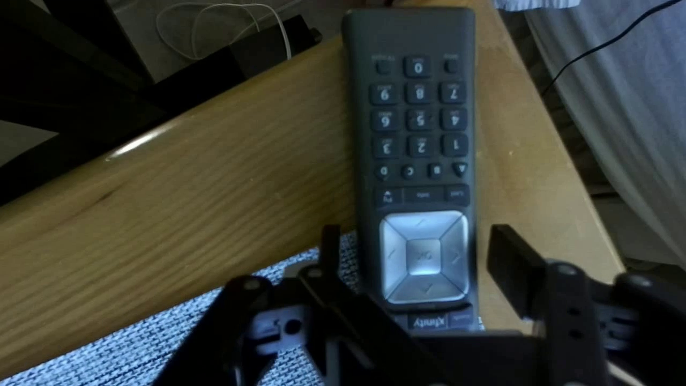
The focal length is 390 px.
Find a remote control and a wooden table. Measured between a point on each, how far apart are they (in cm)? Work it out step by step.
Remote control: at (420, 179), depth ≈ 14.7 cm
Wooden table: at (214, 199), depth ≈ 16.5 cm
Gap in the image plane ≈ 8.3 cm
Depth gap = 16.5 − 14.7 = 1.8 cm
Distance = √(gap in the image plane² + depth gap²) = √(8.3² + 1.8²) = 8.5 cm
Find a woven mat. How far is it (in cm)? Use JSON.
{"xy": [134, 351], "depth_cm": 16.2}
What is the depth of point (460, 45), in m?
0.15
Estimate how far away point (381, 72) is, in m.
0.14
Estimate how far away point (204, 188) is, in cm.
16.4
